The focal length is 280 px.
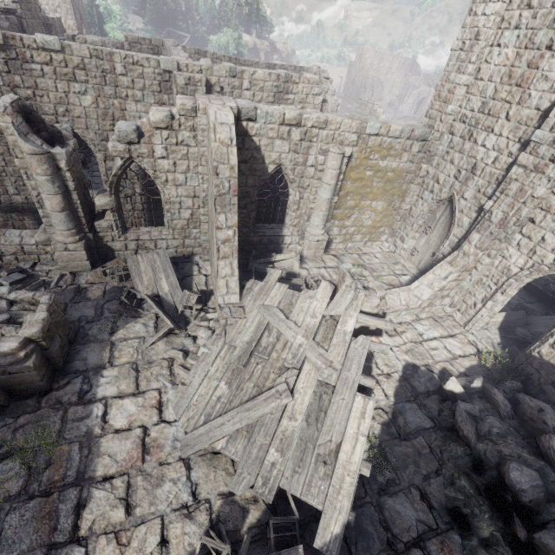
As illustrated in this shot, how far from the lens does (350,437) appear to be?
20.6 ft

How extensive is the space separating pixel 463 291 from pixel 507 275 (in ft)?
5.34

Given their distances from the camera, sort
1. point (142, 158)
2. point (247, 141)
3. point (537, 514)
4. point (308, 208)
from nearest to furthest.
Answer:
point (537, 514), point (142, 158), point (247, 141), point (308, 208)

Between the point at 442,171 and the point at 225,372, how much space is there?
40.1 ft

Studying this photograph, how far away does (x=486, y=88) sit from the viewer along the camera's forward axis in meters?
10.2

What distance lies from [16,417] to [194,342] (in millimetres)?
4449

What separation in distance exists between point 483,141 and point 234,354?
11851 mm

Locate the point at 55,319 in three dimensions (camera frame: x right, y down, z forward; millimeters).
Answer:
(-5976, 1134, 7484)

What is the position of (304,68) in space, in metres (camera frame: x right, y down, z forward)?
(2.09, -16.06, 21.28)

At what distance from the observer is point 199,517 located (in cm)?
587

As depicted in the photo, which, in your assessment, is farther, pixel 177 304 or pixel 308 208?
pixel 308 208

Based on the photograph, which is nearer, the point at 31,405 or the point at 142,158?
the point at 31,405

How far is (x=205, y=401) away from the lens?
293 inches

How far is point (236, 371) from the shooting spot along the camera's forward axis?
7.85 meters

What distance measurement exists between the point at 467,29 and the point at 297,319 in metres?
12.5

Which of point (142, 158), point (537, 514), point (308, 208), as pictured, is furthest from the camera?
point (308, 208)

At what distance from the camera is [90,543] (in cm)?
534

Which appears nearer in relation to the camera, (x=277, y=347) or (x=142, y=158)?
(x=277, y=347)

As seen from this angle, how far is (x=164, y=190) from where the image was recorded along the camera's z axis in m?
10.4

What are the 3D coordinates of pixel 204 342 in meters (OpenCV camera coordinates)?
(-2.26, 2.02, 8.55)

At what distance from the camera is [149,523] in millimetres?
5676

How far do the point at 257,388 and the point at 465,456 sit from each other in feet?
19.0

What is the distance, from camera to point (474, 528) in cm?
628
